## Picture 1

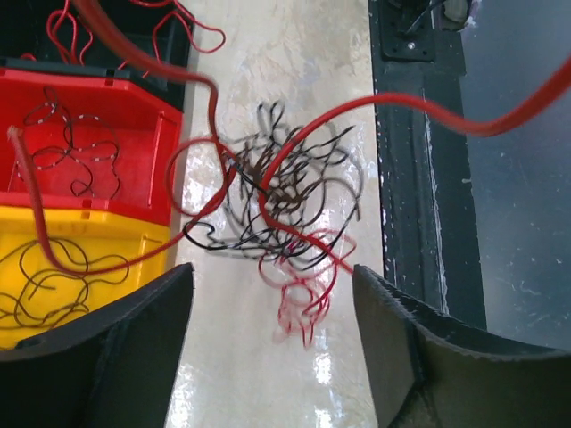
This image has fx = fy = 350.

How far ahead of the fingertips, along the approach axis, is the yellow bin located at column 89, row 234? 12.5 cm
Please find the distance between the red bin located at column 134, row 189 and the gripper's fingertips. 27.0 cm
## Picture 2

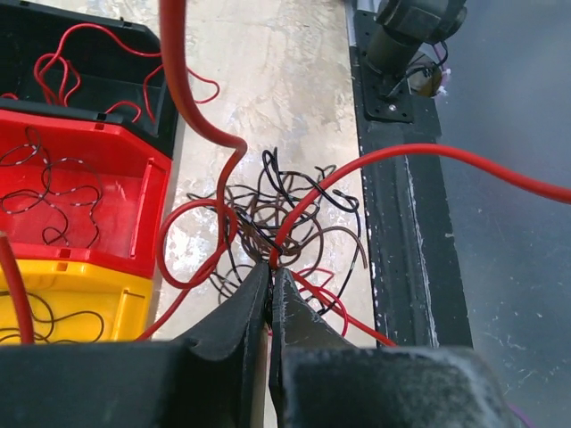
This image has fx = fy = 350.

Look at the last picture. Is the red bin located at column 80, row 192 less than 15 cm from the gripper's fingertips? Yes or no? no
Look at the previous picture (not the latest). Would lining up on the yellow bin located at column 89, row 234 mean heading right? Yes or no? no
